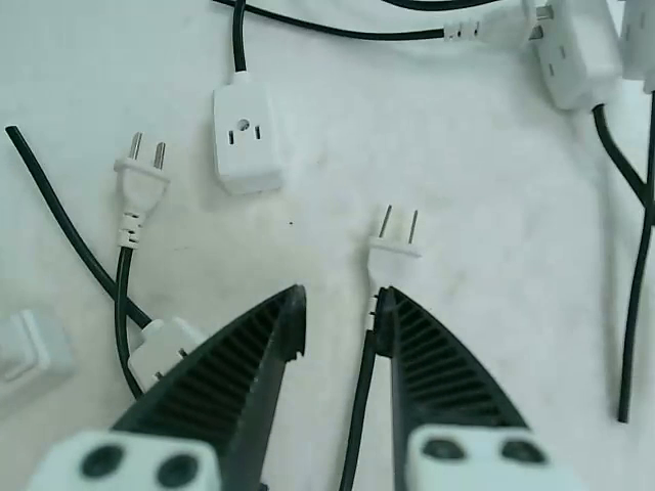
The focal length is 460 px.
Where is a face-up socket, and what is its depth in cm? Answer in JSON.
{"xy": [247, 138], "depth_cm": 20.6}
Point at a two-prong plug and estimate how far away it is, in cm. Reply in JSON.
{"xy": [396, 249], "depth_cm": 20.1}
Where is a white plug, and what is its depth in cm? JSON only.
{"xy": [496, 27], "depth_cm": 21.5}
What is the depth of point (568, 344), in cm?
18.7
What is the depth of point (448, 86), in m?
0.229
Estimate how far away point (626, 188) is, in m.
0.205
